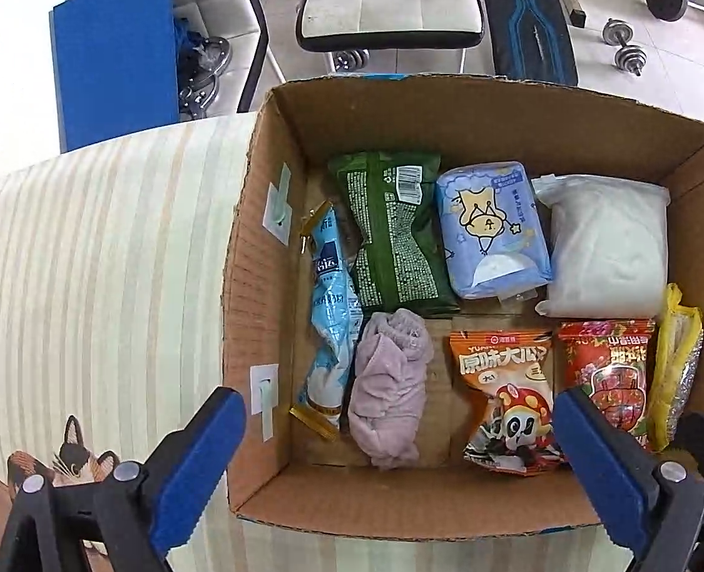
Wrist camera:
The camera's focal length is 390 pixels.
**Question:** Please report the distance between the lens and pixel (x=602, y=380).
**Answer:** 22.1 centimetres

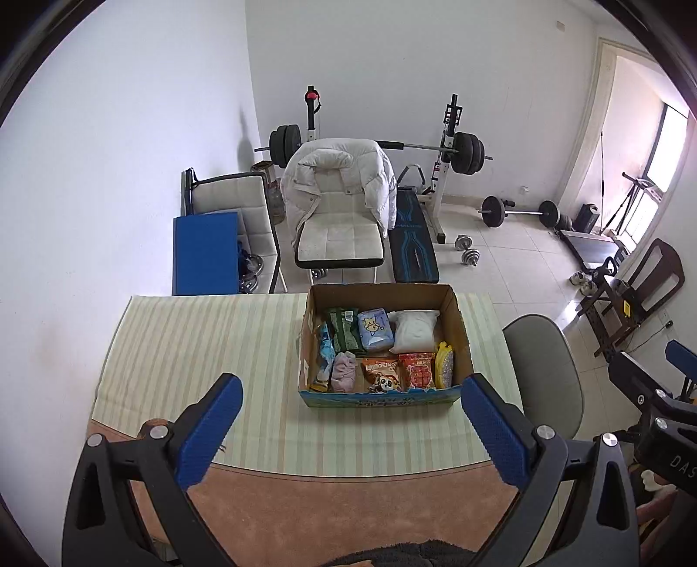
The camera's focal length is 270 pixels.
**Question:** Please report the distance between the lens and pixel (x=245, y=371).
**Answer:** 58.2 centimetres

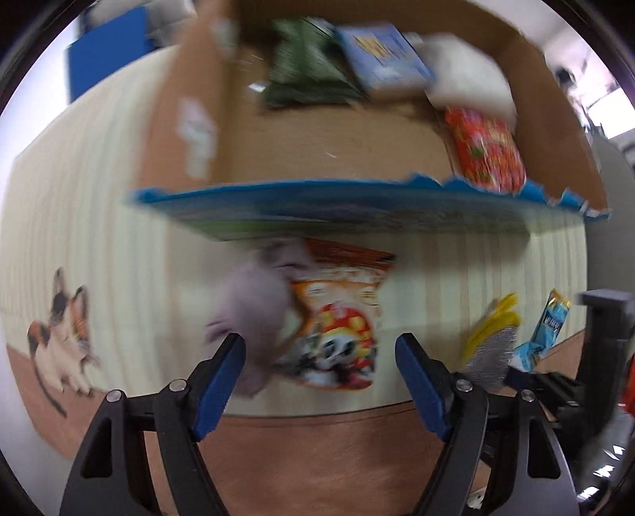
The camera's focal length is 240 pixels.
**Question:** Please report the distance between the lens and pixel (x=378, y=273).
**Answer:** 18.4 centimetres

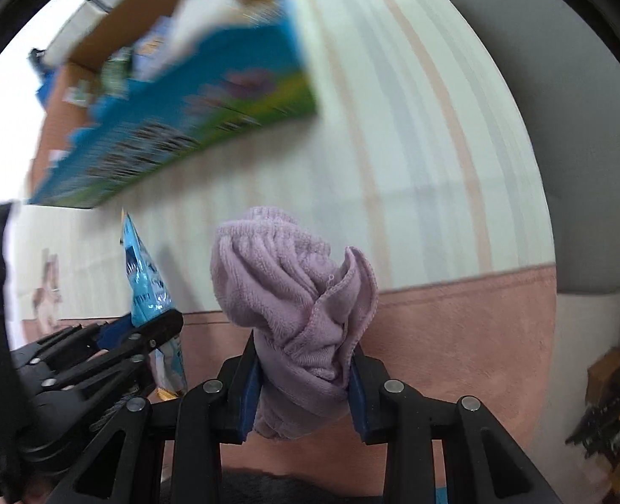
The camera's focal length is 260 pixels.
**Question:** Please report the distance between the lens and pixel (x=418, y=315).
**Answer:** 16.4 centimetres

